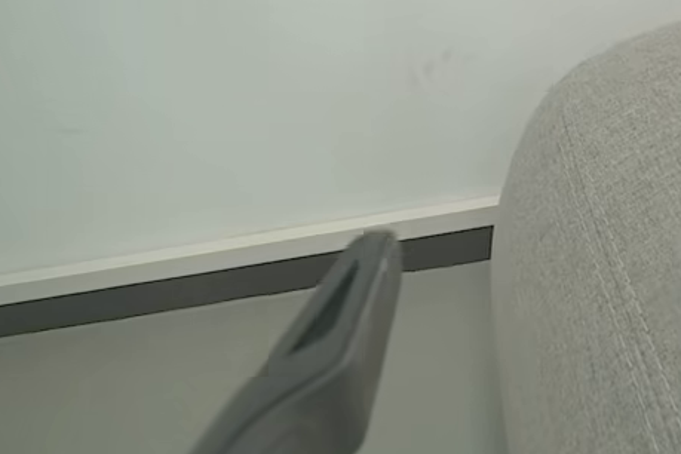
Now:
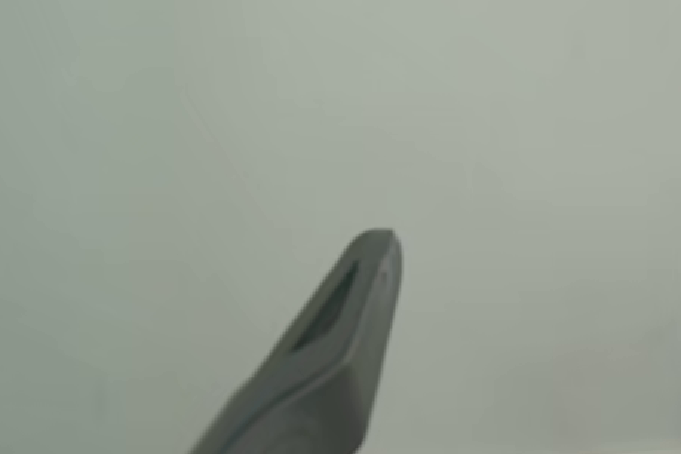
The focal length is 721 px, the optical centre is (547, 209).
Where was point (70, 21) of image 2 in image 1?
out of view
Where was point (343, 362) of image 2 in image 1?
on the gripper
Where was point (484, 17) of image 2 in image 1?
out of view
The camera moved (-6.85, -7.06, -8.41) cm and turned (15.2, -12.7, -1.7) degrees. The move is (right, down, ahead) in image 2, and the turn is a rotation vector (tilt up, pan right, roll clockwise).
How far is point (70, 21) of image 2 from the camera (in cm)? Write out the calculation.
Match in image 1: out of view, so can't triangulate
Depth ~ 58.3 cm
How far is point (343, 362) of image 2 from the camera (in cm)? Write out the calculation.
Match in image 1: it moves with the camera, so can't triangulate
Depth ~ 8.2 cm
